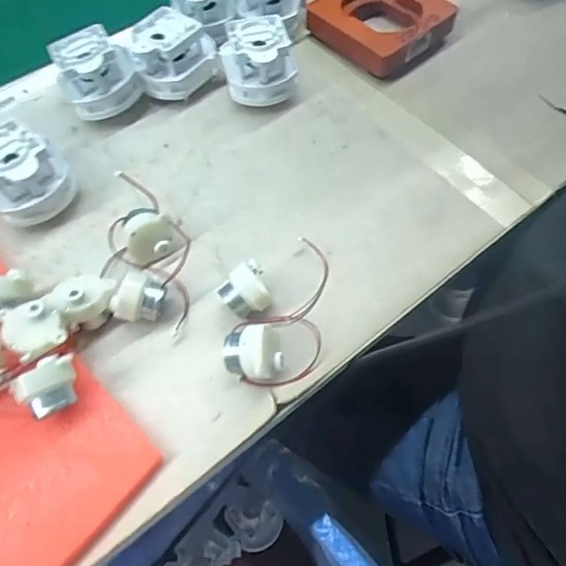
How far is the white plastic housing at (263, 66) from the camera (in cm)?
37.9
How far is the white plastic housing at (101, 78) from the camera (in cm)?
36.9
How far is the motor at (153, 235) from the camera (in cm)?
31.0
